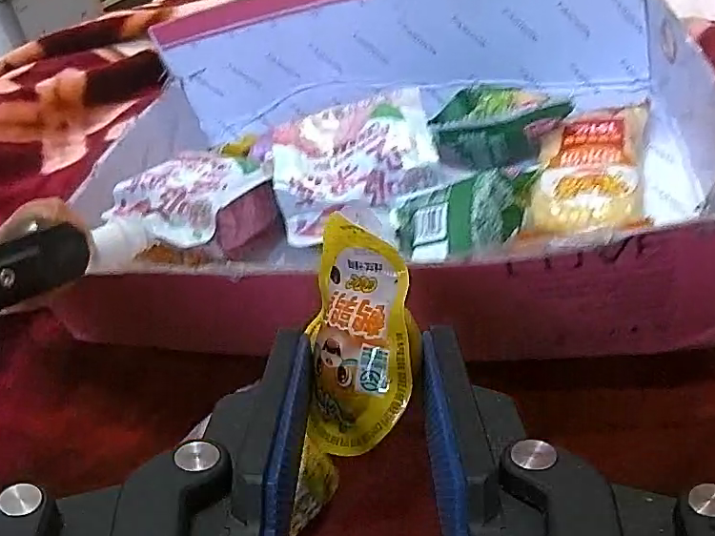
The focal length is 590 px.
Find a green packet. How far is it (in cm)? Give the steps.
Location: (486, 127)
Endpoints: (431, 127), (553, 127)
Size in the image = 553 - 431 = 122 px
Physical size ≈ 5.0 cm
Depth = focal length * physical size / size in the image = 590 * 5.0 / 122 = 24.2 cm
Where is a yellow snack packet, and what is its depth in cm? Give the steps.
Location: (364, 334)
Endpoints: (362, 228), (362, 452)
Size in the image = 452 - 228 = 224 px
Physical size ≈ 4.6 cm
Depth = focal length * physical size / size in the image = 590 * 4.6 / 224 = 12.1 cm
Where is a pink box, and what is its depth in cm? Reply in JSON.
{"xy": [560, 10], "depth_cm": 26.1}
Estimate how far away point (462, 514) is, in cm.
7.0
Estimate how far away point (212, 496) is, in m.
0.073
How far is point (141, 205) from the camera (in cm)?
24.6
